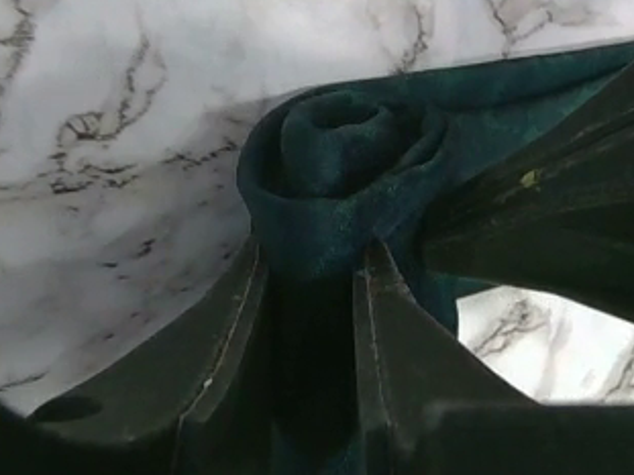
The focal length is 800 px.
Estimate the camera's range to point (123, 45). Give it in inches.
Around 6.2 inches

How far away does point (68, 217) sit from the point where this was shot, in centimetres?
Around 16.0 centimetres

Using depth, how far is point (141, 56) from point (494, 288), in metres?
Around 0.135 metres

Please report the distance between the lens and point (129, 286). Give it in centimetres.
Around 17.1 centimetres

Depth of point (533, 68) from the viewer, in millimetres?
Around 224 millimetres

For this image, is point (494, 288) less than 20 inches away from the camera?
Yes

